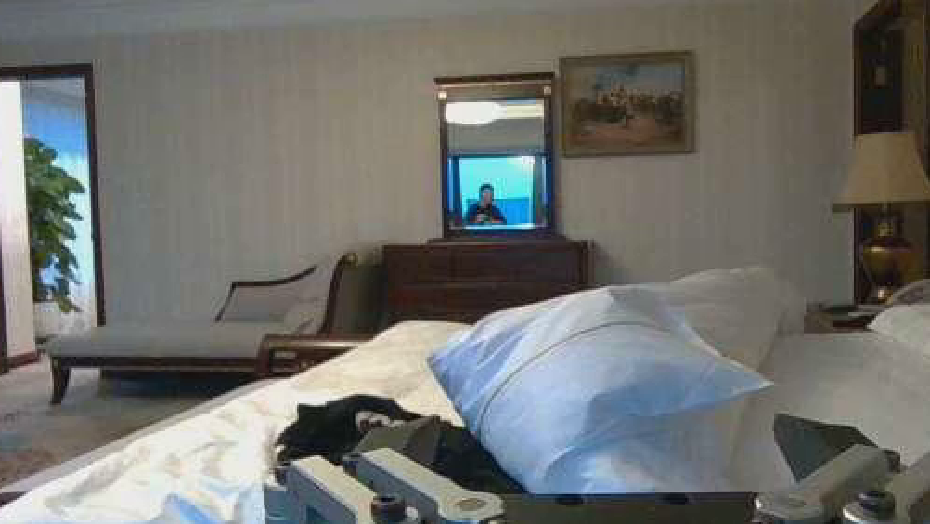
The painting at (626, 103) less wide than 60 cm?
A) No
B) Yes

A) No

